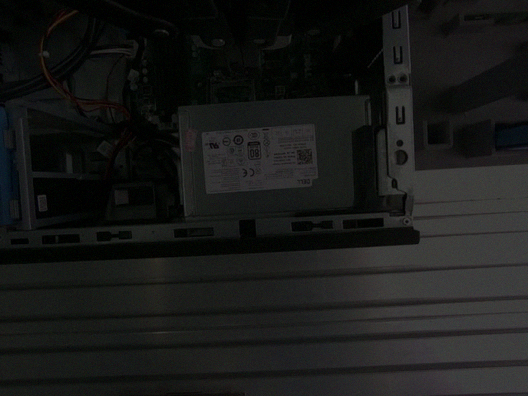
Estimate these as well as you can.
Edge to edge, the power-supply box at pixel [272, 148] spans 77 mm.
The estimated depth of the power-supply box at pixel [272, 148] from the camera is 222 mm.
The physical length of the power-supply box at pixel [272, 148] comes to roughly 117 mm.
